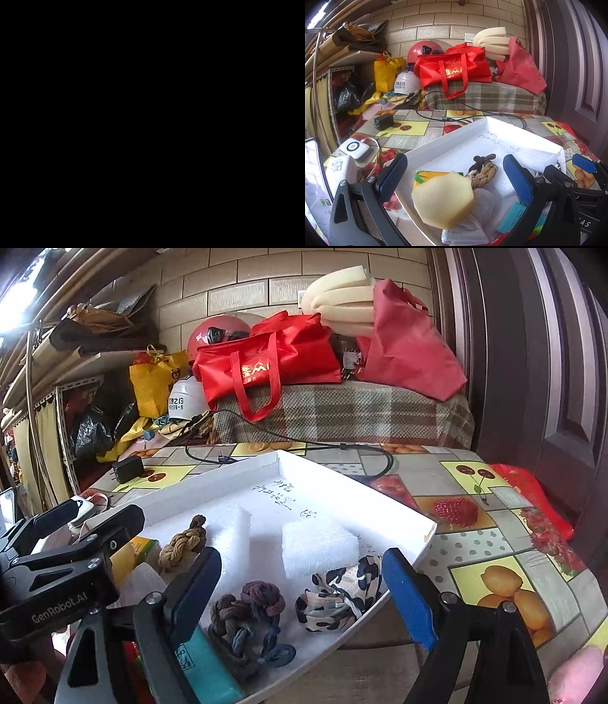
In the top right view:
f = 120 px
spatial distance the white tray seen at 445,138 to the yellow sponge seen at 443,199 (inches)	5.8
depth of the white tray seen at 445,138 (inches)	9.3
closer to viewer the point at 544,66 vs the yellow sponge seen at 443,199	yellow sponge seen at 443,199
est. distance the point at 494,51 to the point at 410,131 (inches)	25.3
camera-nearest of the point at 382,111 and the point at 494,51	point at 382,111
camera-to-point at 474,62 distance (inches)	20.0
